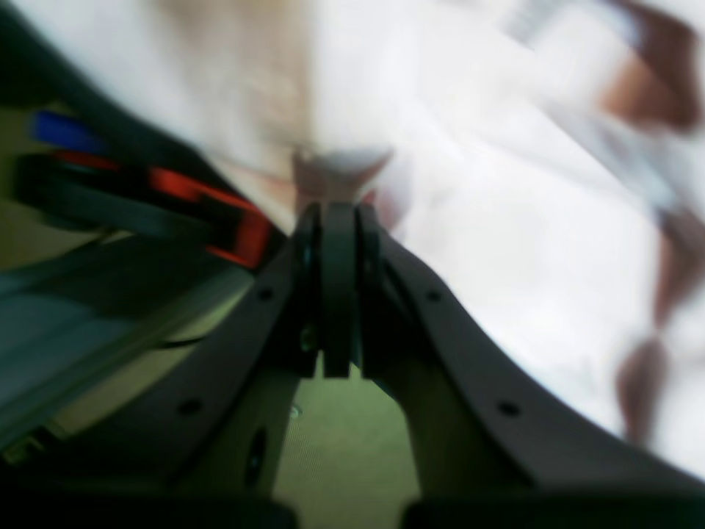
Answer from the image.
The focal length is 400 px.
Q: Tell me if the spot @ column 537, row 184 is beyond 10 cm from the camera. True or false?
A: true
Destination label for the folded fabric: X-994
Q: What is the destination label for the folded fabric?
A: X-994
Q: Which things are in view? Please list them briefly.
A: A black gripper, white fabric with brown patches, and a red and black object.
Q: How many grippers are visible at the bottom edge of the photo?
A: One gripper is visible at the bottom edge.
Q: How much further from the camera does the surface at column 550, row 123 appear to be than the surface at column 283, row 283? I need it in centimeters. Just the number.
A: 4.0
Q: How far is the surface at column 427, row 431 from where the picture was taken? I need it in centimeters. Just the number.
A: 7.7
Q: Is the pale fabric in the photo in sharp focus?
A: No, the pale fabric appears blurred.
